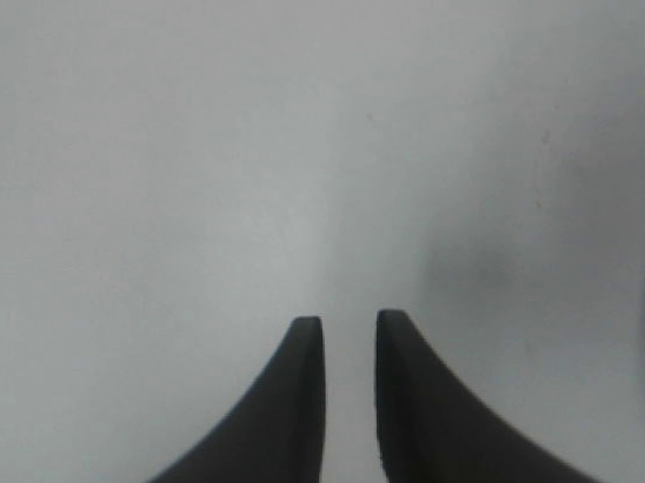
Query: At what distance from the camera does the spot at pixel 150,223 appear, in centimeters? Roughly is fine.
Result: 23
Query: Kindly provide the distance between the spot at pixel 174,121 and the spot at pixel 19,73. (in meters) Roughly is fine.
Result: 0.07
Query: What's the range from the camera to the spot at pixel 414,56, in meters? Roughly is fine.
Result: 0.21
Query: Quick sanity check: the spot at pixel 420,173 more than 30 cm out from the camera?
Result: No.
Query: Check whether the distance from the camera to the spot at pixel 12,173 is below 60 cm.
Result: Yes.
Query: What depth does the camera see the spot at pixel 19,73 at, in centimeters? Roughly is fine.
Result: 23
